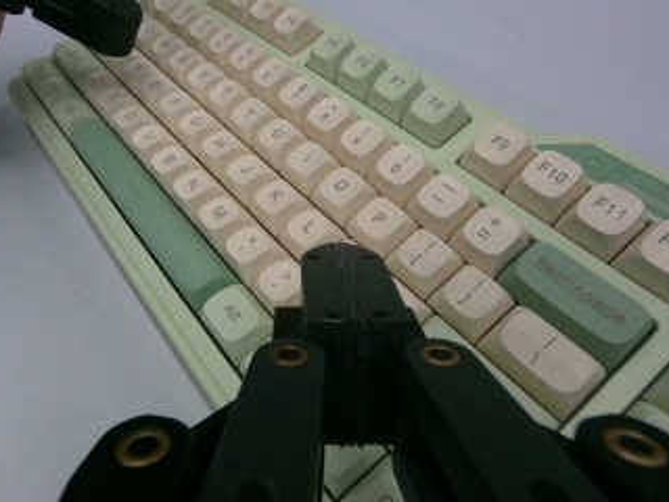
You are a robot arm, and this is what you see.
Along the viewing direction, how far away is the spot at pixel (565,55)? 223 millimeters, roughly.
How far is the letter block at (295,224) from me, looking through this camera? Roughly 157 millimeters.
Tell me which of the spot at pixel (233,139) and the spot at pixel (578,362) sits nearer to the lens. Looks like the spot at pixel (578,362).
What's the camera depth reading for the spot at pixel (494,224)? Looks like 144 millimeters.
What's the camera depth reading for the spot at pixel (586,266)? Somewhere near 141 millimeters.
